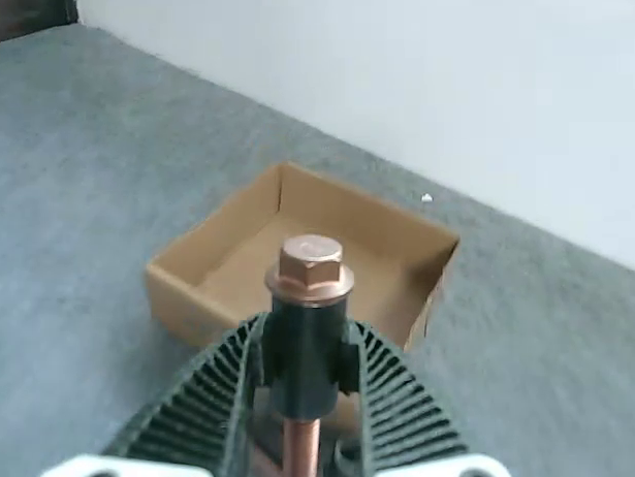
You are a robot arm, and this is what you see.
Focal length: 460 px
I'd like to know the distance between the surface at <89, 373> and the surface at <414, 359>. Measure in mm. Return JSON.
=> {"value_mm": 200}
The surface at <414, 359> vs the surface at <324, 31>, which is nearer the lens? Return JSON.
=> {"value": "surface at <414, 359>"}
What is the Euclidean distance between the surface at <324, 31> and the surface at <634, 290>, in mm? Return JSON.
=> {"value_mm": 357}
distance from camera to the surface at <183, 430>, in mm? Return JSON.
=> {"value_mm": 84}
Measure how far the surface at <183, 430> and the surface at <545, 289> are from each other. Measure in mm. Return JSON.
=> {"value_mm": 349}
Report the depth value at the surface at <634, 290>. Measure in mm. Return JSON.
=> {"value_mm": 376}
